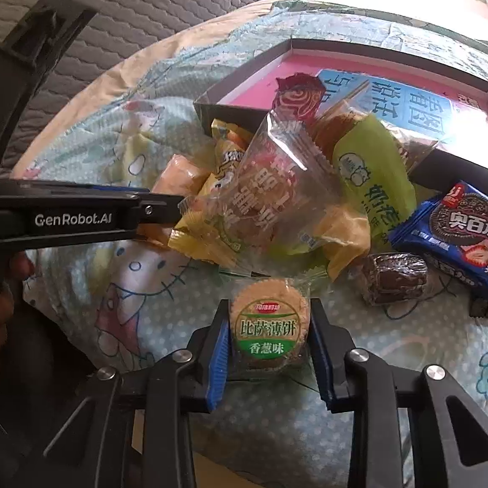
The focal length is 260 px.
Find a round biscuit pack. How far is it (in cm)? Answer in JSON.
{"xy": [268, 327], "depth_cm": 9.7}
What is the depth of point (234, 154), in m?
0.16
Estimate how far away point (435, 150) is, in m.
0.13
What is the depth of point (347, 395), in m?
0.06
